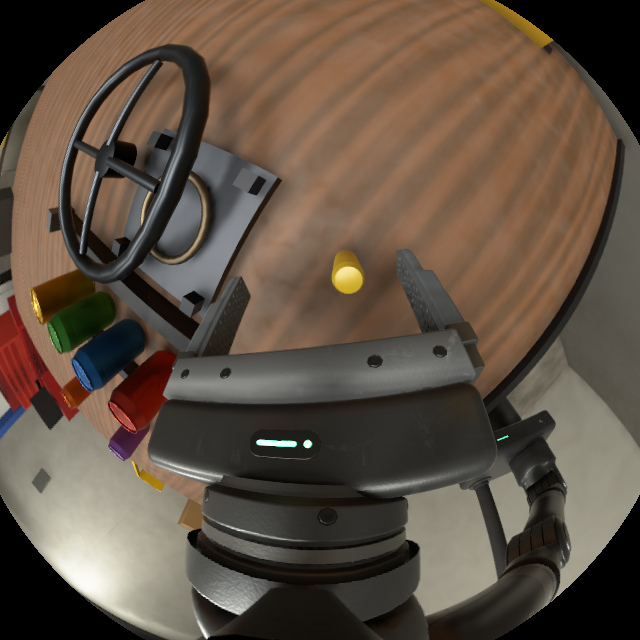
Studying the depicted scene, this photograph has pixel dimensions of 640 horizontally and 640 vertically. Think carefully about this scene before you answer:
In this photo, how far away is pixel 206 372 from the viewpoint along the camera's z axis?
0.073 meters

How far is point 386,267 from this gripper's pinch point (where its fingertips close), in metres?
0.076

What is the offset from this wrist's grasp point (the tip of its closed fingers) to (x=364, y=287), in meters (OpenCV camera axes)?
(0.043, 0.002, 0.051)

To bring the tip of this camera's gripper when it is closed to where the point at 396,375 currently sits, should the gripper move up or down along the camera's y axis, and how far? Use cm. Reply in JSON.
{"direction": "down", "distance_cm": 4.8}

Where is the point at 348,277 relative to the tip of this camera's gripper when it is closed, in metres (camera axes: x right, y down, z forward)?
(0.017, 0.009, -0.029)

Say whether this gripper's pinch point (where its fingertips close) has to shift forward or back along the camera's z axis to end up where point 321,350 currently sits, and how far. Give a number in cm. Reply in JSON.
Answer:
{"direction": "back", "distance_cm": 8.1}

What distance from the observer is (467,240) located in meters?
0.171

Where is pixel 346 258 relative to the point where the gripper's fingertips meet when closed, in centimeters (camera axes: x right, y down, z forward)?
(1.8, -0.7, -1.4)

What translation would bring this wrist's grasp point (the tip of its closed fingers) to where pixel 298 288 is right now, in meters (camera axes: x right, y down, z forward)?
(-0.019, 0.003, 0.057)

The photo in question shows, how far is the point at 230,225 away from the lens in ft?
0.569

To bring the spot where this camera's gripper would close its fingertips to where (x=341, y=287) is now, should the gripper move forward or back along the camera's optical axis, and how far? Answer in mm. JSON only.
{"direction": "back", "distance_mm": 26}

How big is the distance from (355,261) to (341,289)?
0.074ft

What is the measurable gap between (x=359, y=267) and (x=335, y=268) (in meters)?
0.014

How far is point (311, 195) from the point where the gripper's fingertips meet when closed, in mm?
79

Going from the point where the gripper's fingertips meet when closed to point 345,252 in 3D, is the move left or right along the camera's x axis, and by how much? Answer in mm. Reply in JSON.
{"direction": "right", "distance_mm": 22}

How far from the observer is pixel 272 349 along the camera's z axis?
23.9 centimetres

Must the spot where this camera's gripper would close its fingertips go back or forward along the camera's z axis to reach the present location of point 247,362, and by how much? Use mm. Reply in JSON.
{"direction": "back", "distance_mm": 78}

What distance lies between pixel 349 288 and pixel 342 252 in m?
0.062

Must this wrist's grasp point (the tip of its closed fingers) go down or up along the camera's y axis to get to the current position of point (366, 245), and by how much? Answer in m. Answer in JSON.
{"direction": "up", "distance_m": 0.034}

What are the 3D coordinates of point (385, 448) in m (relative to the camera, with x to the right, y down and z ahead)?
(0.015, 0.030, 0.043)
